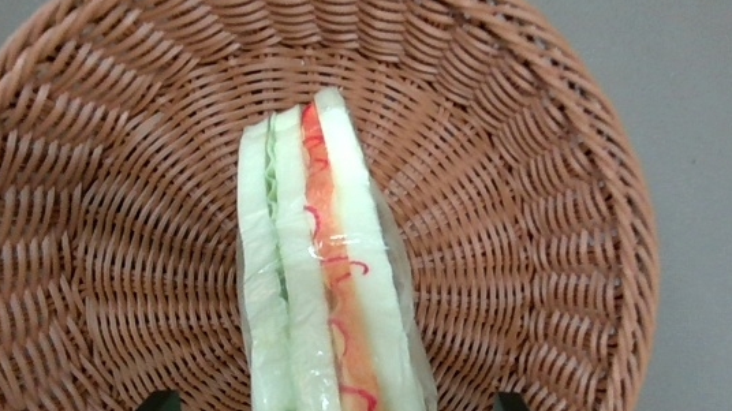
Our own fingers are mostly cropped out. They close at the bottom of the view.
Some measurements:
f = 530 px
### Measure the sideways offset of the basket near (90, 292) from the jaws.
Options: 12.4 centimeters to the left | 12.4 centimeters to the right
12.4 centimeters to the left

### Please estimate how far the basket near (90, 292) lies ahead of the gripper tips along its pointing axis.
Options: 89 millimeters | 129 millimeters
89 millimeters

